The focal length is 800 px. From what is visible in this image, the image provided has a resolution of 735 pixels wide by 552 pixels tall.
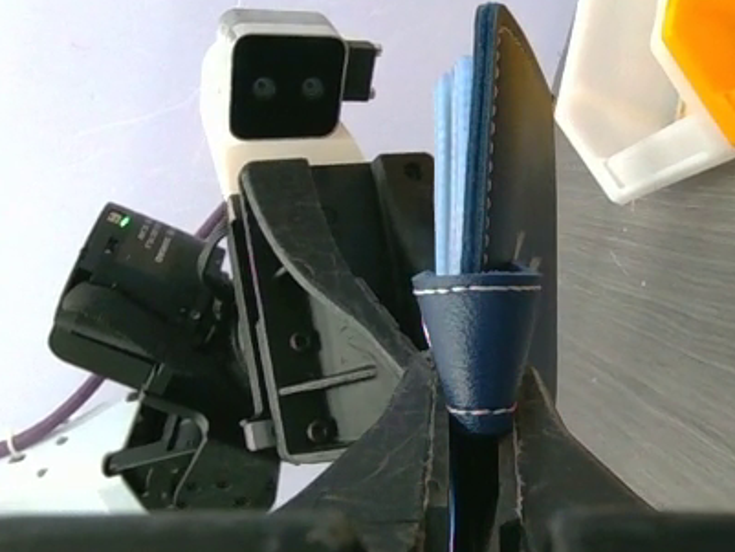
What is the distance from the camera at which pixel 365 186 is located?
28.9cm

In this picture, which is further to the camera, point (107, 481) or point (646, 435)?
point (646, 435)

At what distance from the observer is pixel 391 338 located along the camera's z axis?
225 millimetres

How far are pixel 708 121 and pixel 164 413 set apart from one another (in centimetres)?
29.0

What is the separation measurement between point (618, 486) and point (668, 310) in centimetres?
37.7

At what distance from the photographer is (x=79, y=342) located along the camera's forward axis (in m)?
0.351

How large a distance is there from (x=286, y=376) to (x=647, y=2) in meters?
0.346

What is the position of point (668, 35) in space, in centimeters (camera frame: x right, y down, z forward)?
(13.8, -11.1, 34.8)

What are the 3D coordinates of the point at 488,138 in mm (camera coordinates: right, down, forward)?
(19, -21, 120)

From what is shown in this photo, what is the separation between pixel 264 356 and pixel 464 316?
168 millimetres

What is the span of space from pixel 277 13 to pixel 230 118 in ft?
0.138

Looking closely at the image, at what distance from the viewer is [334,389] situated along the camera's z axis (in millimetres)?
258

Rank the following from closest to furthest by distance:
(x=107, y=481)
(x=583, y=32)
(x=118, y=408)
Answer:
(x=107, y=481), (x=118, y=408), (x=583, y=32)

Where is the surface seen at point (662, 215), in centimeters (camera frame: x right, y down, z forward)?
(18.0, -3.7, 46.4)

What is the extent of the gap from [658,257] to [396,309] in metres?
0.250

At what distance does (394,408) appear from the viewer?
0.114m

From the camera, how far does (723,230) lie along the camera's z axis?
0.396m

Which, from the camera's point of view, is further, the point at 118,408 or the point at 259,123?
the point at 118,408

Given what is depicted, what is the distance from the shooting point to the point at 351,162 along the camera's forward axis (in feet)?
1.010

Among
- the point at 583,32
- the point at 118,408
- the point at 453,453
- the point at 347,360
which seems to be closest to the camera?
the point at 453,453

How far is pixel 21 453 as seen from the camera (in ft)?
1.356

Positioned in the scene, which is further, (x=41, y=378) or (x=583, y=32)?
(x=41, y=378)

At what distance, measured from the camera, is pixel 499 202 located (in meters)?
0.122
